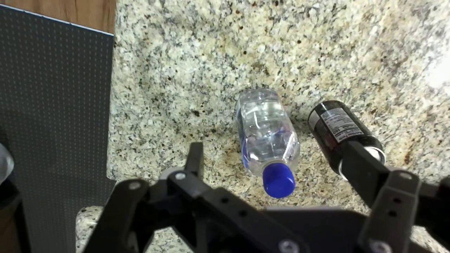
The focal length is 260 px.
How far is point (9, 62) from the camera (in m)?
1.223
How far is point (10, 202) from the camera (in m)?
1.586
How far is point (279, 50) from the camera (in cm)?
35.8
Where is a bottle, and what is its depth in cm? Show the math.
Location: (268, 136)
Edge pixels: (240, 147), (298, 139)
Size in pixels = √((298 - 240)² + (147 - 139)²) = 59 px
Physical size ≈ 6.2 cm
Depth = focal length × physical size / size in pixels = 260 × 6.2 / 59 = 27.3 cm
